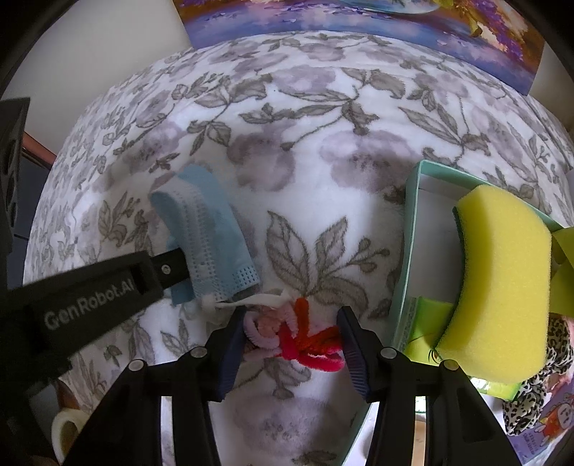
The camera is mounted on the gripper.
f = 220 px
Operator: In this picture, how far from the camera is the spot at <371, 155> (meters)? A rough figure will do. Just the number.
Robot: 0.14
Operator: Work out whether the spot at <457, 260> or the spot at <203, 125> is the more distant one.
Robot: spot at <203, 125>
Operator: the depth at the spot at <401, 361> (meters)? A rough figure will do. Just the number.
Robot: 0.07
